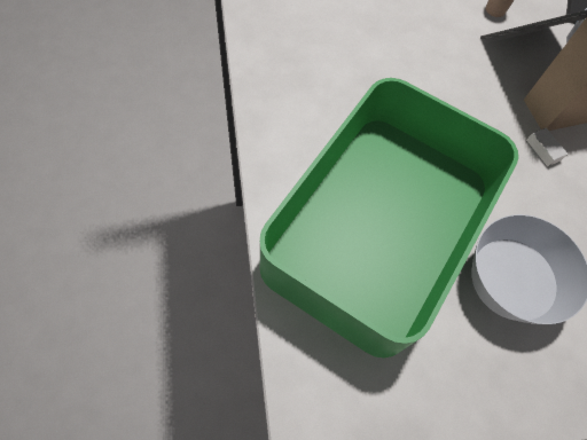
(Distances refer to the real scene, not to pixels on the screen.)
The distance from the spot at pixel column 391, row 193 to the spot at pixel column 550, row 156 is 0.212 m.
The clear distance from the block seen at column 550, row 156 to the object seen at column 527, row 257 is 0.115 m.
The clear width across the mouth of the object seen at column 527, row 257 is 0.119 m.
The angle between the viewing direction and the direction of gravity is 26°.
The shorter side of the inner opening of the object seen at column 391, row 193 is 0.171 m.
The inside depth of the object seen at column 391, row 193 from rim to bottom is 0.075 m.
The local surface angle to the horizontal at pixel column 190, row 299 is 0°.
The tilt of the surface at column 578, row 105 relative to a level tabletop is 90°.
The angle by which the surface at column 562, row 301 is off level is 71°.
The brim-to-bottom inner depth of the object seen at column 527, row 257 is 0.040 m.
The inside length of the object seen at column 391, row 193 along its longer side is 0.263 m.
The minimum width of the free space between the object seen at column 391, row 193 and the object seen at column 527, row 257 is 0.007 m.
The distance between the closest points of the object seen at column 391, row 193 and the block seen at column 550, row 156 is 0.088 m.
